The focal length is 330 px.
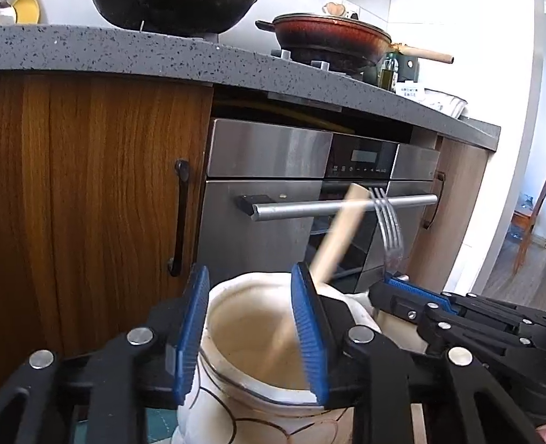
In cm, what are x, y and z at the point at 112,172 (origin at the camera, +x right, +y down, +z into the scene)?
(-17.3, -5.2, 32.5)

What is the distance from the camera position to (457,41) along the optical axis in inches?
38.14

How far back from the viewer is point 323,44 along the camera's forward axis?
691 mm

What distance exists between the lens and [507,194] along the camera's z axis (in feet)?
3.044

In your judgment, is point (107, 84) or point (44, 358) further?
point (107, 84)

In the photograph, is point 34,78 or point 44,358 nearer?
point 44,358

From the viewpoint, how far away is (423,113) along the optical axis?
57.1 cm

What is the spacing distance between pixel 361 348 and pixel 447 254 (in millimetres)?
1110

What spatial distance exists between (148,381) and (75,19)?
2.933 ft

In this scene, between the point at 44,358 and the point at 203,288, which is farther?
the point at 203,288

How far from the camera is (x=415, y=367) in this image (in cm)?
7.4

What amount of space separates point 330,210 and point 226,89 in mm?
227

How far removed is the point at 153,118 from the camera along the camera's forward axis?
12.89 inches

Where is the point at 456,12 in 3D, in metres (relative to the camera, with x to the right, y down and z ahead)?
(0.730, -0.775, 0.933)

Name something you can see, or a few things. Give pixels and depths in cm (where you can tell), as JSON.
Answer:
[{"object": "pale wooden stick", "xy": [337, 239]}, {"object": "cream ceramic jar", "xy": [257, 400], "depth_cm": 10.7}, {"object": "grey counter", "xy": [37, 57], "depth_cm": 21.0}]

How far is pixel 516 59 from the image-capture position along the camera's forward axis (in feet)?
2.619

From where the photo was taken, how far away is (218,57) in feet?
1.024

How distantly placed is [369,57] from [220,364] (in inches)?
31.99
